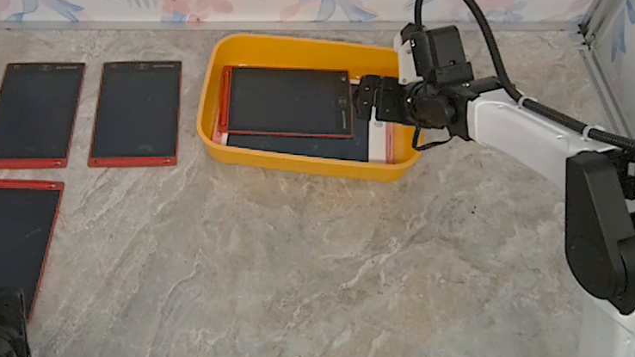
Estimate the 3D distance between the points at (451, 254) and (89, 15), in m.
0.784
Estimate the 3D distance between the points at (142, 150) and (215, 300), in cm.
28.4
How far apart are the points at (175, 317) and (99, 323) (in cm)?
10.3
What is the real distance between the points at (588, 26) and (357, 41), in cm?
45.5
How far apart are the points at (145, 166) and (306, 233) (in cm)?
28.1
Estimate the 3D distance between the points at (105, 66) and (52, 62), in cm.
10.1
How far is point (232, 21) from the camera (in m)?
1.252
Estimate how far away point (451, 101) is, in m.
0.756
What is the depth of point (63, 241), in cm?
95.4
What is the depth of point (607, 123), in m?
1.109
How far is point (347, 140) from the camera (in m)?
1.059
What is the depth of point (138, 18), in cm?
125.1
